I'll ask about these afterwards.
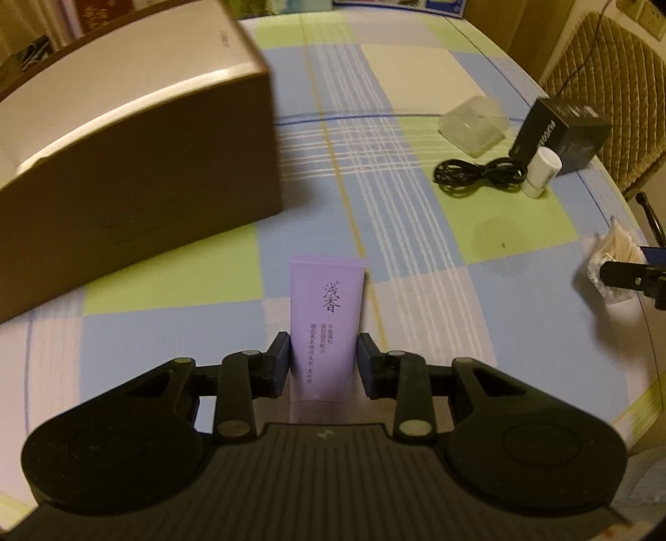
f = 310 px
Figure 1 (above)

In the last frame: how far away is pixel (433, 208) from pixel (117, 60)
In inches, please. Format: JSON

{"estimate_in": 14.5}

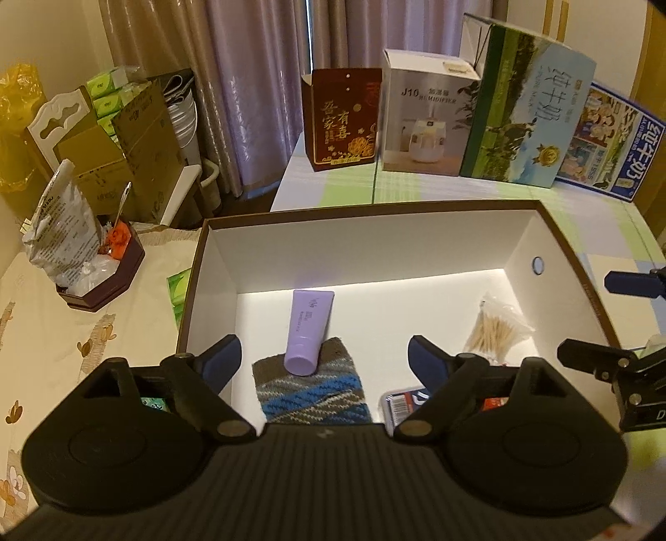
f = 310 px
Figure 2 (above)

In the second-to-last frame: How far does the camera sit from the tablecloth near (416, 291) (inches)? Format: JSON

{"estimate_in": 8.0}

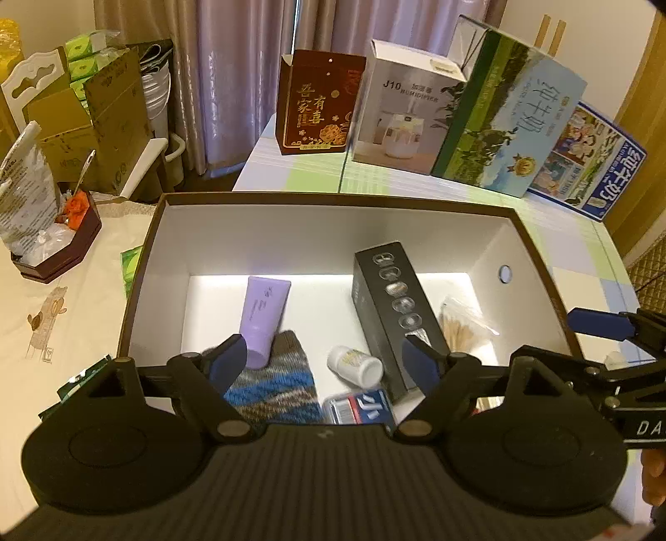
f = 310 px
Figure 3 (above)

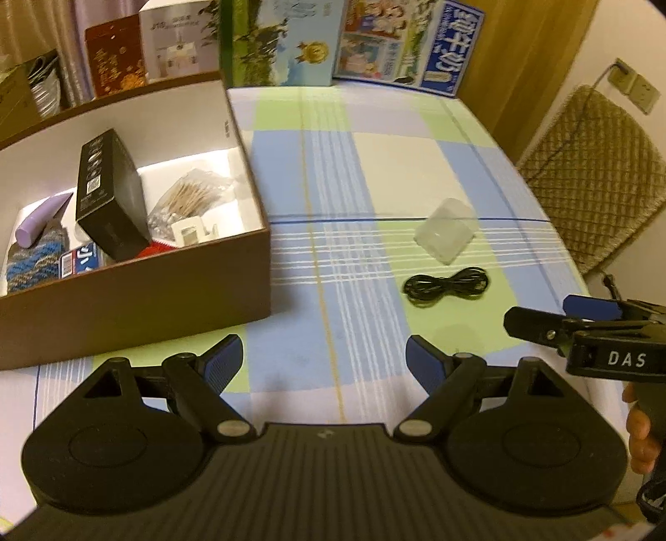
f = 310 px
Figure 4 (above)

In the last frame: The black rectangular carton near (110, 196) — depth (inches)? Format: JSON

{"estimate_in": 8.1}

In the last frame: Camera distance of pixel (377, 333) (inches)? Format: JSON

{"estimate_in": 10.5}

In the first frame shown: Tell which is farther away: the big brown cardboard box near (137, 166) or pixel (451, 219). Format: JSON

{"estimate": "pixel (451, 219)"}

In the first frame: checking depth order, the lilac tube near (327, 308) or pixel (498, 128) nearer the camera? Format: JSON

{"estimate": "lilac tube near (327, 308)"}

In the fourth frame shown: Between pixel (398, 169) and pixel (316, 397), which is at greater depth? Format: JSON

{"estimate": "pixel (398, 169)"}

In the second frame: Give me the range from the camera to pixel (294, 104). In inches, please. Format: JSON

{"estimate_in": 51.6}

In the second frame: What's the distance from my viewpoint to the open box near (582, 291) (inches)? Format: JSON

{"estimate_in": 8.2}

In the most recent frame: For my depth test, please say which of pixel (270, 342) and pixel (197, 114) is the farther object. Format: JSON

{"estimate": "pixel (197, 114)"}

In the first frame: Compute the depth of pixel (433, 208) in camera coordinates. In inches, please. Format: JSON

{"estimate_in": 9.2}

